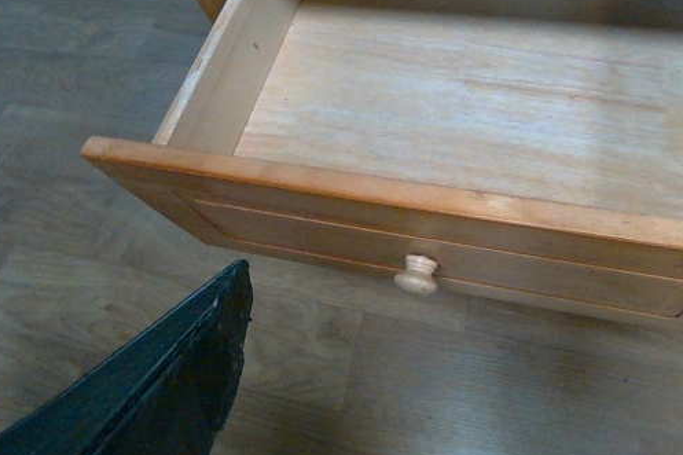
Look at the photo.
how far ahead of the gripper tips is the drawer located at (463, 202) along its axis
4.9 inches
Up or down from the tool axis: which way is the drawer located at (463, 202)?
down
